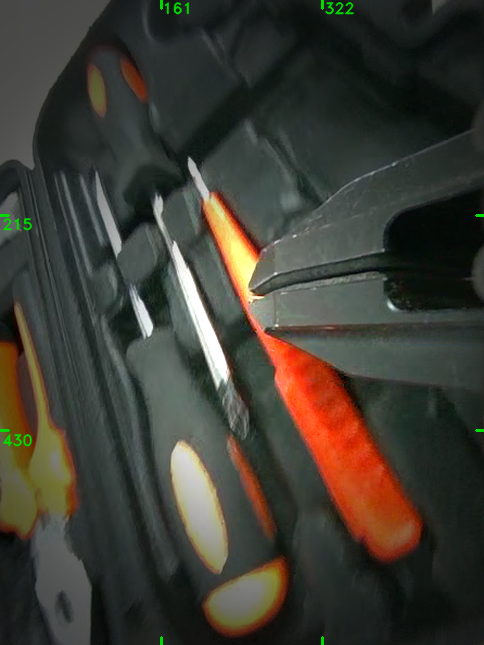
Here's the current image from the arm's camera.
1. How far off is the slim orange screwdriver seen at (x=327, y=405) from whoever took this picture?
9.6 centimeters
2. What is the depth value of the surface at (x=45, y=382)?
14.6 centimeters
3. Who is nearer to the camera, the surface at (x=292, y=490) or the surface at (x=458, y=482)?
the surface at (x=458, y=482)
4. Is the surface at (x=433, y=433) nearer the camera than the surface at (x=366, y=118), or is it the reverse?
the surface at (x=433, y=433)
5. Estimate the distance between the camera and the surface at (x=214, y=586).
9.6 centimeters
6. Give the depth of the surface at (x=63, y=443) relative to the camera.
13.4 centimeters
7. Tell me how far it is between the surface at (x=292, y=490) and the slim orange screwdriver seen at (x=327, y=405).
2.6 centimeters
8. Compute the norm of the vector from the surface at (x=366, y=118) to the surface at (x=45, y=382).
13.1 centimeters
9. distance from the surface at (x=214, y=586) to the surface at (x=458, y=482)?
5.9 centimeters
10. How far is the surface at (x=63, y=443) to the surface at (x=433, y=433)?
10.8 centimeters
